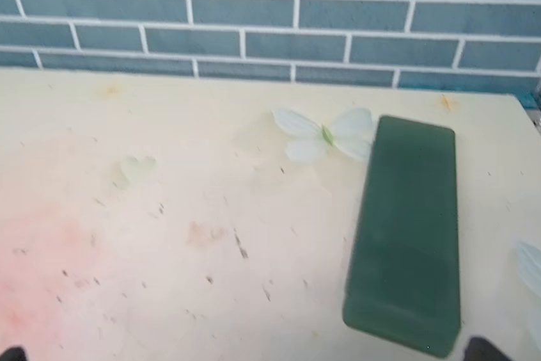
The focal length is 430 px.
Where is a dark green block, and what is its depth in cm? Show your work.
Location: (402, 289)
Edge pixels: (358, 227), (458, 244)
Size in the image = sqrt((458 - 358)^2 + (244 - 227)^2) = 101 px
True size: about 6.8 cm
Distance from the camera = focal length * true size / size in the image = 430 * 6.8 / 101 = 29.0 cm
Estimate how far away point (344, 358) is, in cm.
27.2
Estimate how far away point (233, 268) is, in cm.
32.3
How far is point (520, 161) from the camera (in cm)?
39.9
